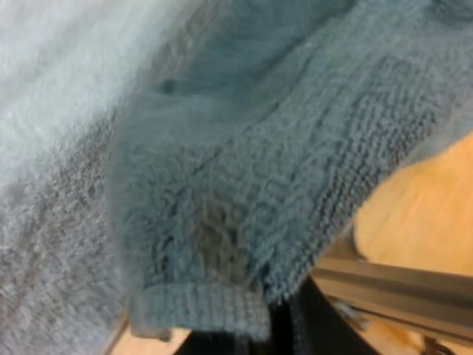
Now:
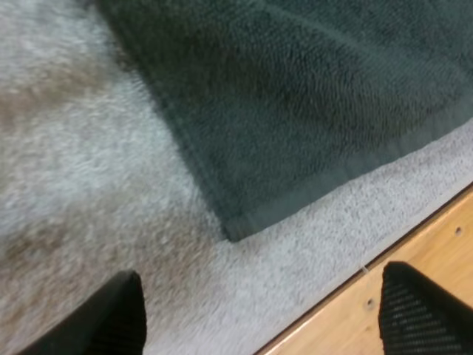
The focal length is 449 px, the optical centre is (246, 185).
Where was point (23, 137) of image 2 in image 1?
out of view
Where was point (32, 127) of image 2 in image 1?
out of view
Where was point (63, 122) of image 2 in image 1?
out of view
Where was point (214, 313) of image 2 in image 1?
out of view
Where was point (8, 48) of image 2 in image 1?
out of view
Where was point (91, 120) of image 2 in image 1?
out of view
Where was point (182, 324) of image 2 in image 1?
out of view
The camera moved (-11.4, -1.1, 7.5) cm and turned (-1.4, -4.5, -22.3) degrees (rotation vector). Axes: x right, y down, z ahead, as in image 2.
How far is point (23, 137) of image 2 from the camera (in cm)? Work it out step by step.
In image 1: out of view, so can't triangulate
Estimated depth ≈ 16.7 cm
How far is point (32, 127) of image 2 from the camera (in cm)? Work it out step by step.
In image 1: out of view, so can't triangulate
Estimated depth ≈ 16.8 cm
